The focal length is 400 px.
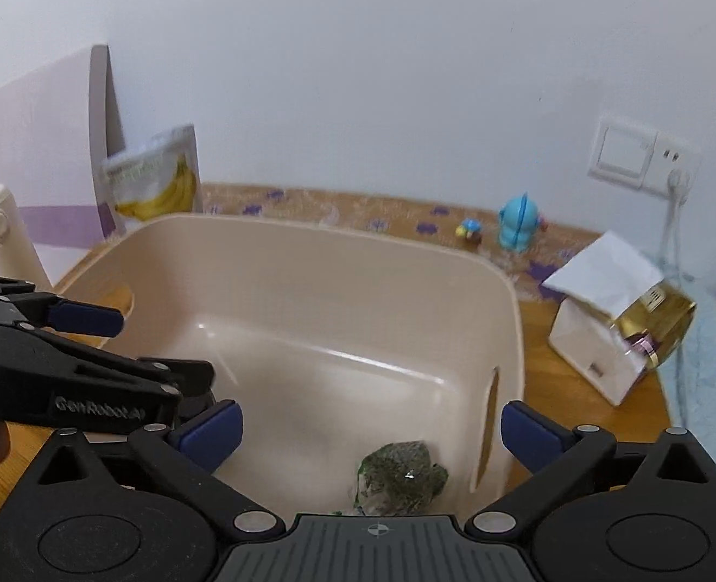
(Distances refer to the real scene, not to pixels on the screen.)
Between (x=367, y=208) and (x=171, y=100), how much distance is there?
38.1 cm

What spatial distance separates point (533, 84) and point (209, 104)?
0.473 metres

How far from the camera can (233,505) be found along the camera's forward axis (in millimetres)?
60

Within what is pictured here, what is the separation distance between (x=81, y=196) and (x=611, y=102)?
863mm

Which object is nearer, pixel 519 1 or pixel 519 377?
pixel 519 377

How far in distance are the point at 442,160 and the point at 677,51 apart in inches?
15.00

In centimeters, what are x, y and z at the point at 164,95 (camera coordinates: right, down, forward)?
(-32.5, -32.7, 56.3)

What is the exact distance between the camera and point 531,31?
39.3cm

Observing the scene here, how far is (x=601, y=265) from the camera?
34.1 centimetres

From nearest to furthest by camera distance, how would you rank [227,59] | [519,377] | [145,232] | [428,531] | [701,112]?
[428,531] → [519,377] → [145,232] → [701,112] → [227,59]

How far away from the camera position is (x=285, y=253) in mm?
305

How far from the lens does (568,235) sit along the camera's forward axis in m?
0.513

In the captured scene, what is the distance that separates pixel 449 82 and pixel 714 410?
1.757 feet

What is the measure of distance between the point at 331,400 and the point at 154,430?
0.744 feet

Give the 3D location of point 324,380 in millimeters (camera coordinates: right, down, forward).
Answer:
(-28, 72, 321)

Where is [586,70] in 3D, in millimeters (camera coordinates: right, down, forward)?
(284, -285, 399)

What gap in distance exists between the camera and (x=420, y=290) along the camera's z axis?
0.286m

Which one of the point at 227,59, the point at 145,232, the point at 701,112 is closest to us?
the point at 145,232

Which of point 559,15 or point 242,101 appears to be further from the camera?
point 242,101

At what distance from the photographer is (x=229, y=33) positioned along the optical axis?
0.483m

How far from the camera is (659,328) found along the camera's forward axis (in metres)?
0.277

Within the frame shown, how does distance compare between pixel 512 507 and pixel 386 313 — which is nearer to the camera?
pixel 512 507

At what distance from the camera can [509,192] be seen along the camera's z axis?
535 mm
